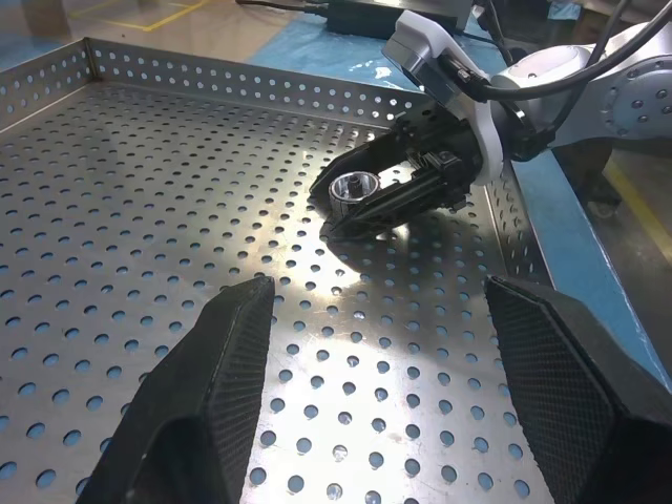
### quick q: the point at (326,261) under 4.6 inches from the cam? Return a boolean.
false

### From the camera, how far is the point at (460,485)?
approximately 16.4 centimetres

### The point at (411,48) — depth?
approximately 20.7 centimetres

